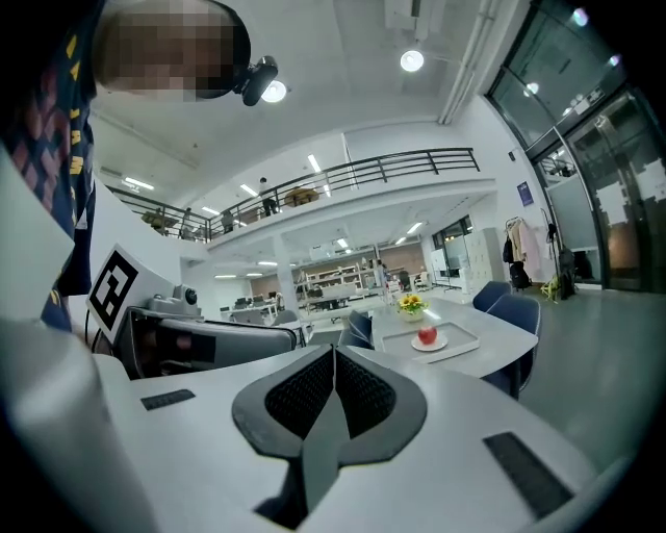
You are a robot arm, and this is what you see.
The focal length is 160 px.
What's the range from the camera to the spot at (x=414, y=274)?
7.12 m
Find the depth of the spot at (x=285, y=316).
2.12 m
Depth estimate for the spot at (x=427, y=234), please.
6.57 m
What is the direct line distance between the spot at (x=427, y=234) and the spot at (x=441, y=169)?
4.15 m
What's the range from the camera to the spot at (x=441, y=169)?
2.90 m
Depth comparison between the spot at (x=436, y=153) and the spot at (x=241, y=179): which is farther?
The spot at (x=241, y=179)
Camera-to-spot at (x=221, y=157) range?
3.46 m
